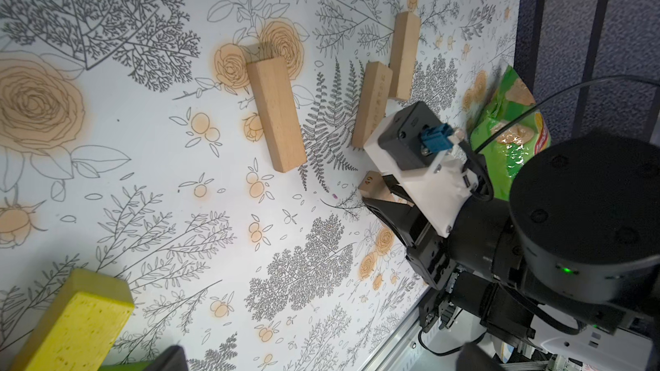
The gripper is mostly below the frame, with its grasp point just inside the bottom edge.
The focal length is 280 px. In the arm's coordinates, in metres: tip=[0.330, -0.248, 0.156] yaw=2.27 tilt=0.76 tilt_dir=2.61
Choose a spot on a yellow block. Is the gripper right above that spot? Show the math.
Yellow block: at (58, 360)
Spot straight below the gripper: (187, 241)
Gap right in the picture ≈ -0.071 m
Gap up in the picture ≈ -0.032 m
Picture right, in the arm's axes = (cos(yaw), sin(yaw)) = (cos(2.27), sin(2.27)) = (-0.644, 0.765)
Picture up, in the arm's axes = (-sin(yaw), cos(yaw)) = (-0.765, -0.644)
Move = gap right * picture right + gap up * picture up = -0.071 * (-0.644, 0.765) + (-0.032) * (-0.765, -0.644) = (0.070, -0.034) m
New position = tip + move = (0.330, -0.248) + (0.070, -0.034) = (0.400, -0.282) m
Length of the move = sqrt(0.070^2 + (-0.034)^2) = 0.078 m
Lined up (within 0.02 m)? 0.078 >= 0.02, so no
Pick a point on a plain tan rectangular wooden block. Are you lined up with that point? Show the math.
Plain tan rectangular wooden block: at (268, 73)
Spot straight below the gripper: (187, 241)
Gap right in the picture ≈ 0.057 m
Gap up in the picture ≈ 0.105 m
Picture right, in the arm's axes = (cos(yaw), sin(yaw)) = (cos(2.27), sin(2.27)) = (-0.644, 0.765)
Picture up, in the arm's axes = (-sin(yaw), cos(yaw)) = (-0.765, -0.644)
Move = gap right * picture right + gap up * picture up = 0.057 * (-0.644, 0.765) + 0.105 * (-0.765, -0.644) = (-0.117, -0.024) m
New position = tip + move = (0.330, -0.248) + (-0.117, -0.024) = (0.213, -0.272) m
Length of the move = sqrt((-0.117)^2 + (-0.024)^2) = 0.119 m
Lined up (within 0.02 m)? 0.119 >= 0.02, so no
